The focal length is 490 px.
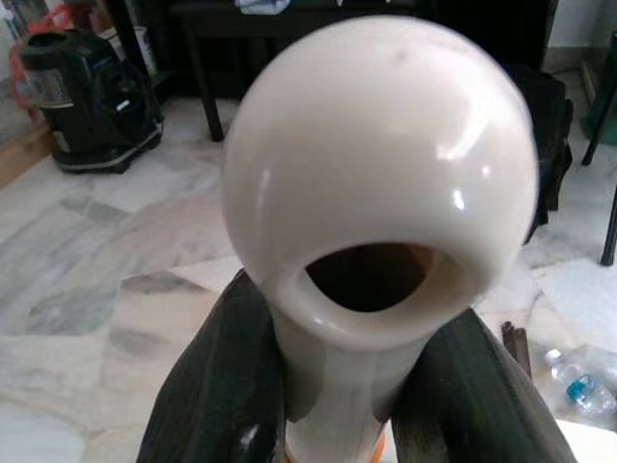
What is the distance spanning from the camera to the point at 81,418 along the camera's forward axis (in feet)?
2.884

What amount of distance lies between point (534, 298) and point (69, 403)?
0.943m

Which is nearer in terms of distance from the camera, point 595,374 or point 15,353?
point 595,374

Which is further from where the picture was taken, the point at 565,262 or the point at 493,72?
the point at 565,262

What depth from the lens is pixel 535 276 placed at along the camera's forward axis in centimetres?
104.5

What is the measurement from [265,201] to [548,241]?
47.19 inches

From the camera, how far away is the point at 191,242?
4.065 ft

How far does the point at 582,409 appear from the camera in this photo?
79.8 cm

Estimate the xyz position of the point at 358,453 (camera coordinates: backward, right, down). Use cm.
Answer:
(-9.5, 1.0, 4.4)

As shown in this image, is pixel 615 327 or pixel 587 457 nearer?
pixel 587 457

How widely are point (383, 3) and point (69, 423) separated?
1138mm

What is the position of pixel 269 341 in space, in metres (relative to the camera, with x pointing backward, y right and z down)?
(-0.071, -0.006, 0.016)

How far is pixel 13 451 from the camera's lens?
84.5 centimetres

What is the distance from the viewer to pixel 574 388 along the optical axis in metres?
0.807

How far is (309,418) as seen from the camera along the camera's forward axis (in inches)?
3.20

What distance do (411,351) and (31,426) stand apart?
103.0 centimetres

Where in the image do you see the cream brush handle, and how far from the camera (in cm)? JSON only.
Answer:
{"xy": [374, 201], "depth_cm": 5.8}

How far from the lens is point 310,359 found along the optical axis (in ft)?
0.213
